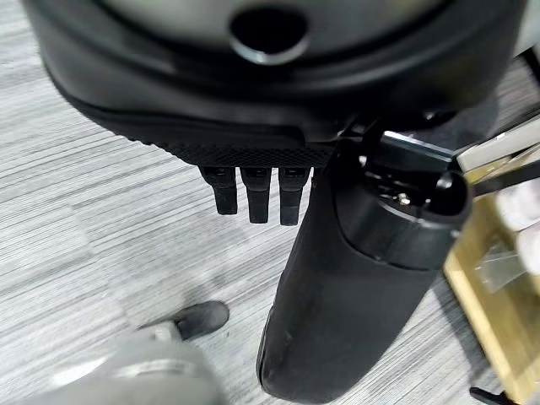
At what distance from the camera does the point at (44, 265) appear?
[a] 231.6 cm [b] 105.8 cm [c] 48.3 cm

[c] 48.3 cm

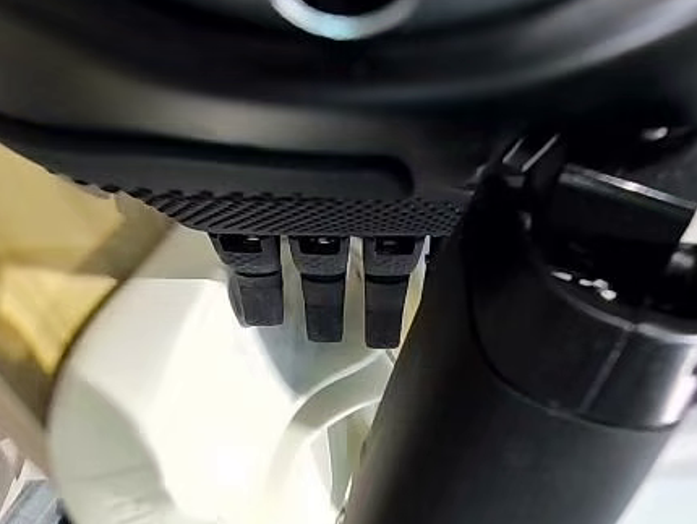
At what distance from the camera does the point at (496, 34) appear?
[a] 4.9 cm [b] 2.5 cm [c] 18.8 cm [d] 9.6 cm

[a] 4.9 cm

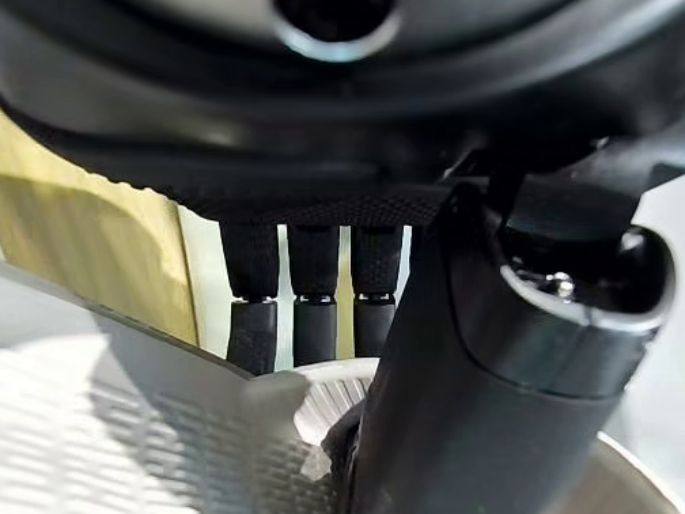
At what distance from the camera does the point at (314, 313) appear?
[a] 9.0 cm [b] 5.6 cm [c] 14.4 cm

[c] 14.4 cm

